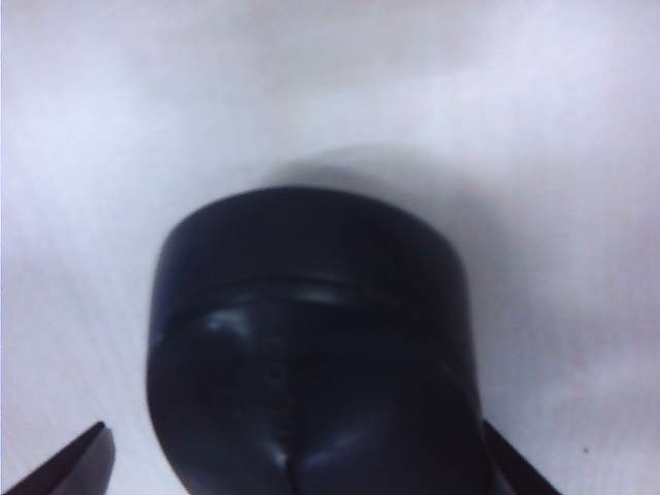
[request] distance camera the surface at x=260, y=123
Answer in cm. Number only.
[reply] 9.0
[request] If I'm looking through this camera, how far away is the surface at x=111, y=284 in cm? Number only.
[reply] 11.0
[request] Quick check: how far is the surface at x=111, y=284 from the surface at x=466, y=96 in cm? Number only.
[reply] 8.8
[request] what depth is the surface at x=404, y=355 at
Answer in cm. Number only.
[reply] 7.7
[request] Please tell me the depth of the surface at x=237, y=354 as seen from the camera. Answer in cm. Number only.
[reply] 7.7
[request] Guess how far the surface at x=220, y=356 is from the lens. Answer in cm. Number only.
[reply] 7.8
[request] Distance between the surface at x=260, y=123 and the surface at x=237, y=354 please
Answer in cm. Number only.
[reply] 4.3
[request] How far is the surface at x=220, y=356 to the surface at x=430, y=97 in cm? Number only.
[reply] 5.8
